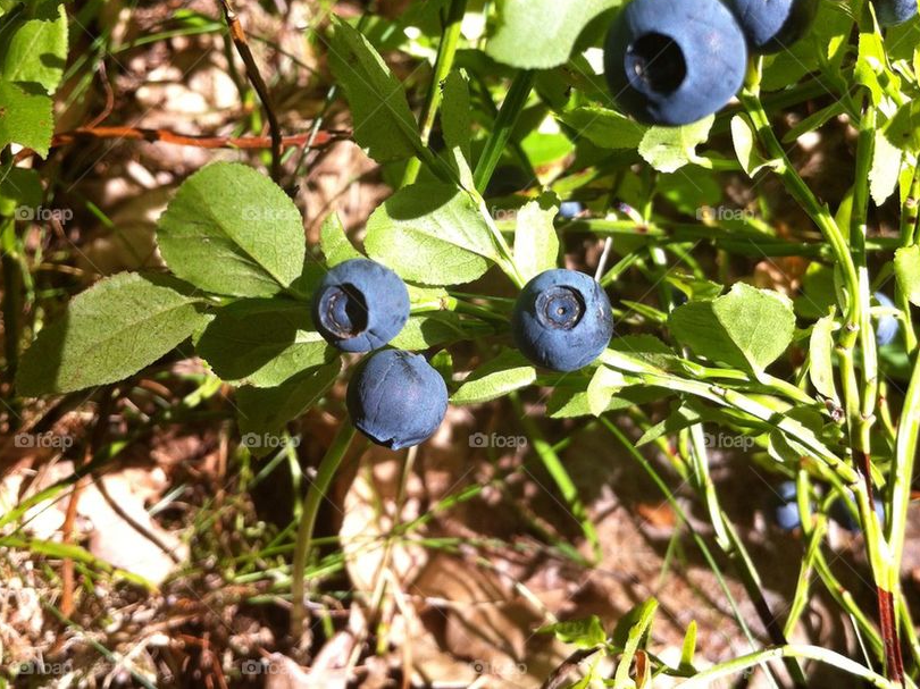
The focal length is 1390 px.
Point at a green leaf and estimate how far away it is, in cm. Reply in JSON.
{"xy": [107, 335], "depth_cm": 10.3}
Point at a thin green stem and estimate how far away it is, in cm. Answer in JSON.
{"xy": [309, 524], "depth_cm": 13.5}
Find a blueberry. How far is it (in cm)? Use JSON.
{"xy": [674, 56], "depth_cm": 8.0}
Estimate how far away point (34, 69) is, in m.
0.121
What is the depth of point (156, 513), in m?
0.169
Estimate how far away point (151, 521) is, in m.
0.167
